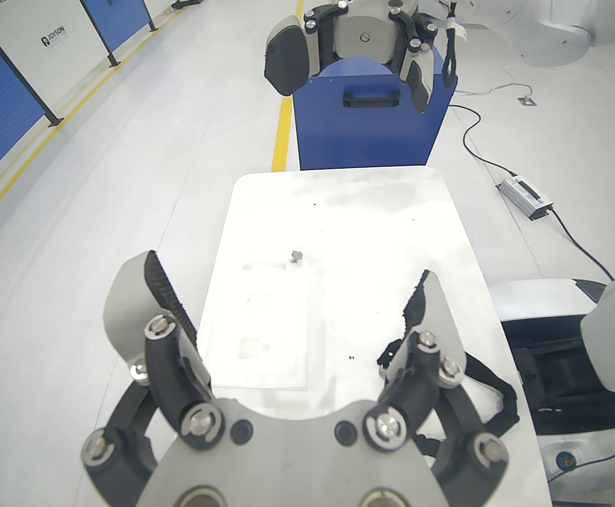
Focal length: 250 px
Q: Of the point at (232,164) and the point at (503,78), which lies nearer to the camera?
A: point at (232,164)
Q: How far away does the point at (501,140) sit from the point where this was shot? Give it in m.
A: 1.72
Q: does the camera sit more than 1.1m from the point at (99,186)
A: Yes
